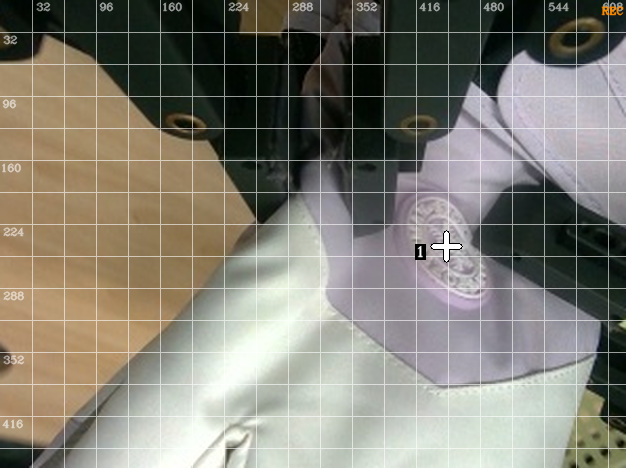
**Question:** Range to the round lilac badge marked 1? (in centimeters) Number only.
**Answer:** 10.3

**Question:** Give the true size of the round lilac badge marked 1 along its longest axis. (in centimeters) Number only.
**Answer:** 2.9

